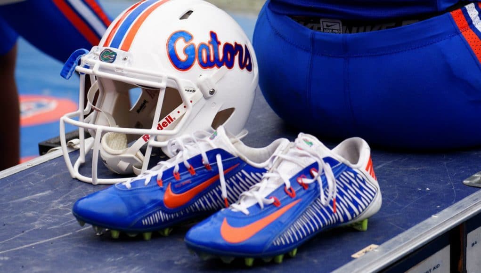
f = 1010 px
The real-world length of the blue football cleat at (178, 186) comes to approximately 27 cm.
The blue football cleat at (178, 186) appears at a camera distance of 123 cm.
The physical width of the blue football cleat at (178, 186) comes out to 9 cm.
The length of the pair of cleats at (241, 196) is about 37 cm.
